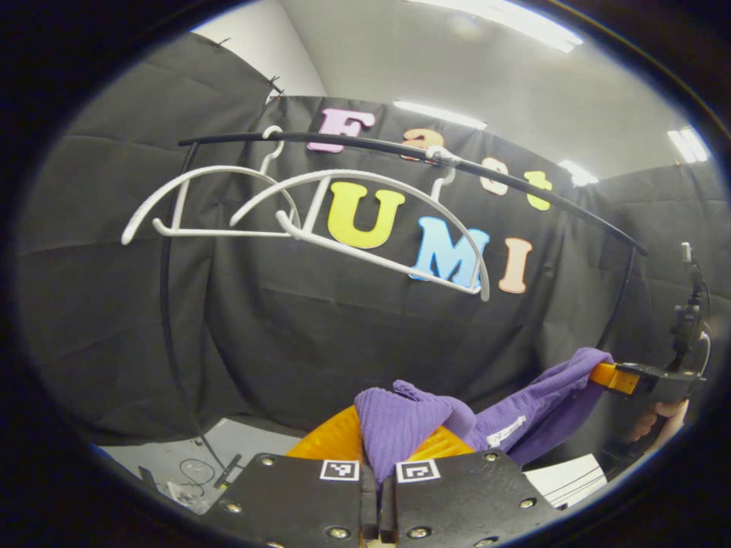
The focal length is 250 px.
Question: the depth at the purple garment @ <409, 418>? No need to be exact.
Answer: 10 cm

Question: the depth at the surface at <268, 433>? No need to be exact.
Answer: 105 cm

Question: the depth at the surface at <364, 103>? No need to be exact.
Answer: 109 cm

